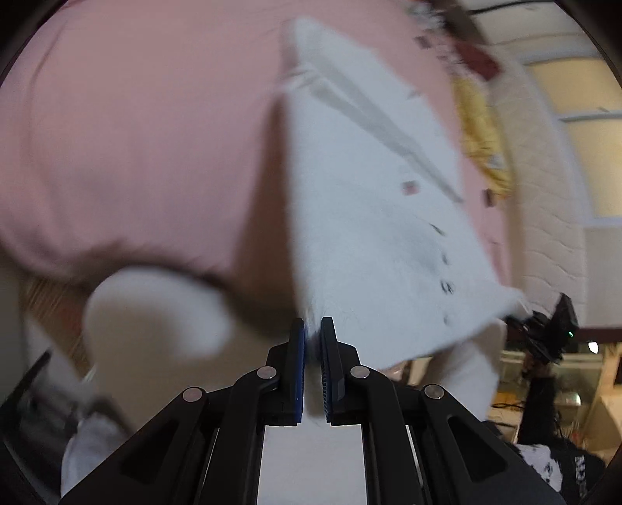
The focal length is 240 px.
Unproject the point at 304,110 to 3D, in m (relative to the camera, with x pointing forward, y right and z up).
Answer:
(0.231, -0.006, 0.173)

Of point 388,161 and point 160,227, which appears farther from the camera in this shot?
point 388,161

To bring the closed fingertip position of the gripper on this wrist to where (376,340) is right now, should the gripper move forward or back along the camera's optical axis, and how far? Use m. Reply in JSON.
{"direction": "forward", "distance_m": 0.044}

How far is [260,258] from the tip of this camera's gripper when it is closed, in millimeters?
101

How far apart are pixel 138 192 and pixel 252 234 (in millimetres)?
110

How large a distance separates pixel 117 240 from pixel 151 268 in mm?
38

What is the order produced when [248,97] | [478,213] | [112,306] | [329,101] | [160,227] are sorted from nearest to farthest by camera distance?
1. [112,306]
2. [160,227]
3. [248,97]
4. [329,101]
5. [478,213]

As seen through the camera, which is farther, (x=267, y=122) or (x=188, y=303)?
(x=267, y=122)

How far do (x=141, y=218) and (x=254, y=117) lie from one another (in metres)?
0.151

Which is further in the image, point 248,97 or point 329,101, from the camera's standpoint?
point 329,101

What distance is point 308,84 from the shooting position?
0.782 ft

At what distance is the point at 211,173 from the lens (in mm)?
187

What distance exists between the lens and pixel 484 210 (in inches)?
27.50

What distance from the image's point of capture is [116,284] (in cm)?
13.8

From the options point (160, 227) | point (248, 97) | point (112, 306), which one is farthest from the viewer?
point (248, 97)

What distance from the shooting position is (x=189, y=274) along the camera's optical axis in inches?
7.21

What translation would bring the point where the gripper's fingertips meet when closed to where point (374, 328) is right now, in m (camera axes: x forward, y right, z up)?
(0.045, 0.050, -0.015)

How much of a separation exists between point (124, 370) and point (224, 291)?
113mm

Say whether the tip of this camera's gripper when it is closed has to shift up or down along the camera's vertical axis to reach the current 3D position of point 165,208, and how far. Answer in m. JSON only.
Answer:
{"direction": "up", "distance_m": 0.079}

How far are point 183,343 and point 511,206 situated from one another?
1.277m

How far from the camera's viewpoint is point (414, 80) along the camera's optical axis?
497 mm

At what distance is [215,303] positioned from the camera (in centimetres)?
17.7

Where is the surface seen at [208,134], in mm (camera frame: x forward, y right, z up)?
(185, -95, 119)

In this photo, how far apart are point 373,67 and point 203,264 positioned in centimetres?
47.3

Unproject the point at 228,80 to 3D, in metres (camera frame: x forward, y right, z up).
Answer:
(0.194, -0.089, 0.200)

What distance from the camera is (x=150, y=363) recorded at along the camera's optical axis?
0.138 meters

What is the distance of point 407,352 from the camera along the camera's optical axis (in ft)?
0.658
